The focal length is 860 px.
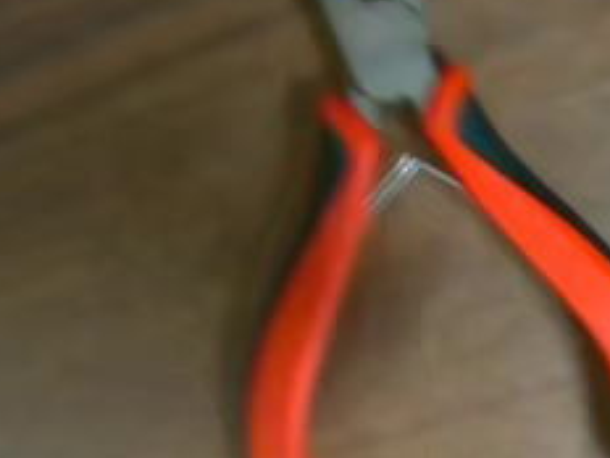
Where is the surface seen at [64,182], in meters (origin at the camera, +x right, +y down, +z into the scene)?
(-0.042, -0.008, 0.158)

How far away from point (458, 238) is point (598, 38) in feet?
0.132

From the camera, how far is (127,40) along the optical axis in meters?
0.153

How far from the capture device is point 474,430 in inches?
5.87

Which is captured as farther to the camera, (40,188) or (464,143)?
(40,188)

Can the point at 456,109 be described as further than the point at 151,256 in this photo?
No

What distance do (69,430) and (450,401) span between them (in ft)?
0.233

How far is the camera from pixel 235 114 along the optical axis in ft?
0.496

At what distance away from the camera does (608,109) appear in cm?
14.0

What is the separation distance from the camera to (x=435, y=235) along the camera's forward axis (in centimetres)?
14.7

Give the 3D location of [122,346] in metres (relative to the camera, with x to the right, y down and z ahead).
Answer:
(-0.033, 0.022, 0.159)

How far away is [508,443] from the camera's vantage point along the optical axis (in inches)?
5.83

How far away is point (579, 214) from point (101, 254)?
0.085 metres

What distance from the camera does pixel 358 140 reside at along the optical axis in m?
0.139

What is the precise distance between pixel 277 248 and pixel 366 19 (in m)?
0.042

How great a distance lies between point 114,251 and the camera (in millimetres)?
157

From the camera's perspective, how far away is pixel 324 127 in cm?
14.5

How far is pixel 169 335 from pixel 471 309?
2.15 inches

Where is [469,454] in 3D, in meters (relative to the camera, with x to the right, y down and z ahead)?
(0.030, 0.041, 0.150)

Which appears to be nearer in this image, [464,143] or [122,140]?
[464,143]

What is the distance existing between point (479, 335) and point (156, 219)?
0.199 ft
